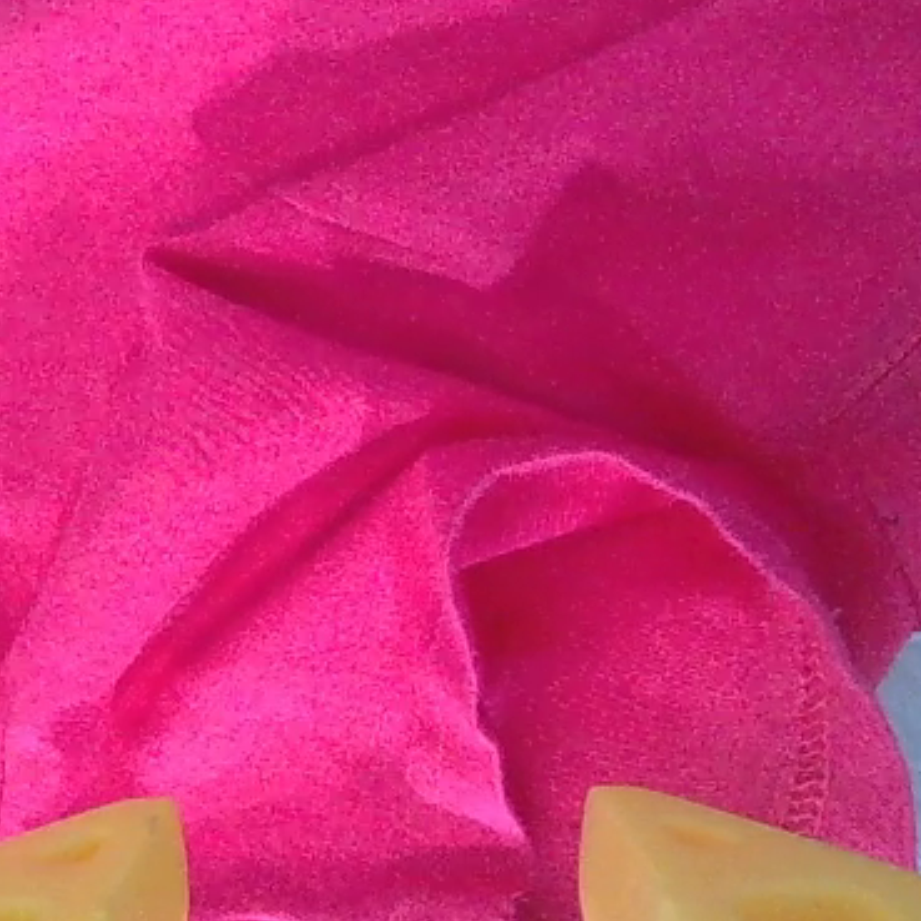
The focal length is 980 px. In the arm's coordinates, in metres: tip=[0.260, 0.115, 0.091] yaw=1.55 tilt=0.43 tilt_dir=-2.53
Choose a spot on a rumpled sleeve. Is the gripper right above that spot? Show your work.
Rumpled sleeve: at (620, 597)
Going straight down, the gripper lands at: (486, 660)
Gap right in the picture: about 0.021 m
Gap up in the picture: about 0.008 m
Picture right, in the arm's axes = (cos(yaw), sin(yaw)) = (cos(1.55), sin(1.55)) = (0.021, 1.000)
Picture up, in the arm's axes = (-sin(yaw), cos(yaw)) = (-1.000, 0.021)
Move = gap right * picture right + gap up * picture up = 0.021 * (0.021, 1.000) + 0.008 * (-1.000, 0.021) = (-0.008, 0.021) m
New position = tip + move = (0.260, 0.115) + (-0.008, 0.021) = (0.252, 0.136) m
Distance to move = sqrt((-0.008)^2 + 0.021^2) = 0.022 m
Lined up (within 0.02 m)? 0.022 >= 0.02, so no
